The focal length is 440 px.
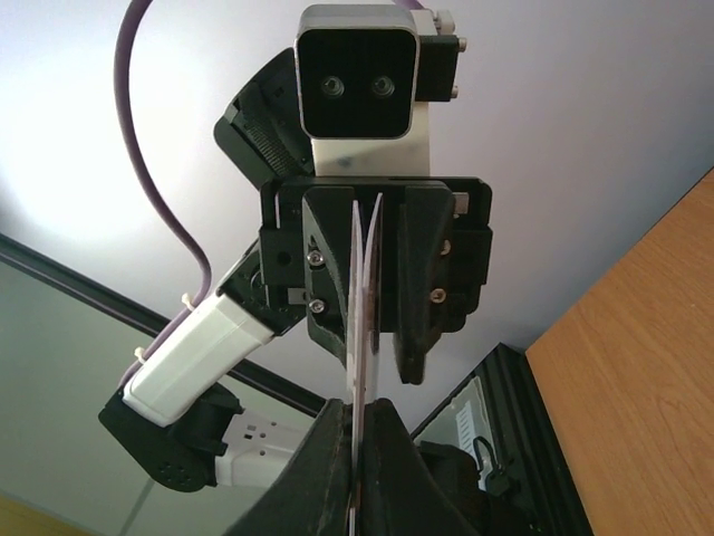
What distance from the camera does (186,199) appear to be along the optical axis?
0.649 m

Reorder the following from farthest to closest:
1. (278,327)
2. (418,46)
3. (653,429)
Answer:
(653,429)
(278,327)
(418,46)

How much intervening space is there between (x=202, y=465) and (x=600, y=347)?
1.467ft

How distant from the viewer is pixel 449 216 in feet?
0.520

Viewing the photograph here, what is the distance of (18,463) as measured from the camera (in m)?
1.051

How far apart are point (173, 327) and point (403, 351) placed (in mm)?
288

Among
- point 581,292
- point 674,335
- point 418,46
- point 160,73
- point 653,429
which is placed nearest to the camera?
point 418,46

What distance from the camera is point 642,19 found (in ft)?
1.650

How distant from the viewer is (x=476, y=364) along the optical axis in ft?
2.450

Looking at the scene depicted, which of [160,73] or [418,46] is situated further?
[160,73]

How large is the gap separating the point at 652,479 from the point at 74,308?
890 millimetres

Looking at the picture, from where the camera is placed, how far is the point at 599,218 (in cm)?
60.9

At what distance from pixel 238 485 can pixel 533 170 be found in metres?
0.526

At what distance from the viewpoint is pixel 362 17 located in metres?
0.148

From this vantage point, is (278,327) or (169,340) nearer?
(278,327)

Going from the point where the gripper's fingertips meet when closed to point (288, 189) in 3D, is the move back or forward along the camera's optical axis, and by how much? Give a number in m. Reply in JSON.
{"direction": "forward", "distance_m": 0.081}

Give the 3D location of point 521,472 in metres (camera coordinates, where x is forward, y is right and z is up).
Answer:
(0.499, 0.190, -0.239)

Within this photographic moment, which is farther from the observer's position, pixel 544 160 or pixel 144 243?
pixel 144 243

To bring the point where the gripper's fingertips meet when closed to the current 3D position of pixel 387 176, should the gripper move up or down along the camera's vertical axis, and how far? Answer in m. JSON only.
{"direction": "up", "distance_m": 0.071}

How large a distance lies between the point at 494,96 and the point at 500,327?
1.166ft

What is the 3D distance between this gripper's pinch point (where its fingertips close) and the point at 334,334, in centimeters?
6.3

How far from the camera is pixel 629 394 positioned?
1.417 feet

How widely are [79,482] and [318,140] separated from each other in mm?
1242

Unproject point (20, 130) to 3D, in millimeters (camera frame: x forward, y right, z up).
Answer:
(638, -496, 201)

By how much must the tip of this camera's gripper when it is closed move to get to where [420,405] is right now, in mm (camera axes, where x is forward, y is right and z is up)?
(708, 116, -225)

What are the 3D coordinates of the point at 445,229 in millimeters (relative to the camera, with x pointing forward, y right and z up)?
(156, 32, 13)

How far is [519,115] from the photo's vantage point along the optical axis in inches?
22.30
